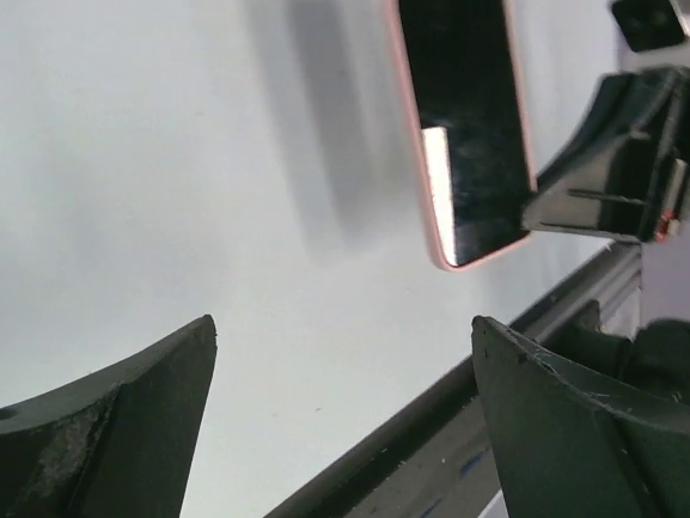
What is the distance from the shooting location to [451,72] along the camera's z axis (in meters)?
0.23

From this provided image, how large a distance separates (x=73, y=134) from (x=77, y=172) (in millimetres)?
16

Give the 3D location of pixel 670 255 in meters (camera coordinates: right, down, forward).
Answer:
(0.509, -0.005, 0.722)

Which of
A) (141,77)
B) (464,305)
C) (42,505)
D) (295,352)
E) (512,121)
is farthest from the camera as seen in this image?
(464,305)

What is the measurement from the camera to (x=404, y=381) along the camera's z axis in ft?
1.20

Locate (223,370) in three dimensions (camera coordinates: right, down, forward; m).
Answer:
(-0.067, 0.061, 0.255)

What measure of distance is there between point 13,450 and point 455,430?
1.309ft

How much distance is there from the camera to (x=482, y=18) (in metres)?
0.24

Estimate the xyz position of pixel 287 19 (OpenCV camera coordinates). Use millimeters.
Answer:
(-33, -139, 274)

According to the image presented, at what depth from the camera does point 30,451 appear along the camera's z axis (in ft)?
0.21

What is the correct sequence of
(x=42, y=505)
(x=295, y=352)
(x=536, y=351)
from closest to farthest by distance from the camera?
1. (x=42, y=505)
2. (x=536, y=351)
3. (x=295, y=352)

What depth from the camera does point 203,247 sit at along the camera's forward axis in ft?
0.80

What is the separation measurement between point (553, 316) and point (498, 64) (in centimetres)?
37.3

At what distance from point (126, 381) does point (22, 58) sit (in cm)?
16.6

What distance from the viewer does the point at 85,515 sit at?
7.5cm

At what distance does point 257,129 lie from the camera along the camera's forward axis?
264mm

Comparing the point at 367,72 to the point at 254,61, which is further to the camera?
the point at 367,72

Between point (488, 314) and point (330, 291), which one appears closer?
point (330, 291)

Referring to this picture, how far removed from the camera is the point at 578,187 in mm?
279

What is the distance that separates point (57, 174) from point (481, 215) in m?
0.21

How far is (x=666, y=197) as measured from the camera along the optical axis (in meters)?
0.27

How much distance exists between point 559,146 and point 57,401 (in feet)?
1.82

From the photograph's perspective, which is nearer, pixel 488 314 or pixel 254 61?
pixel 254 61
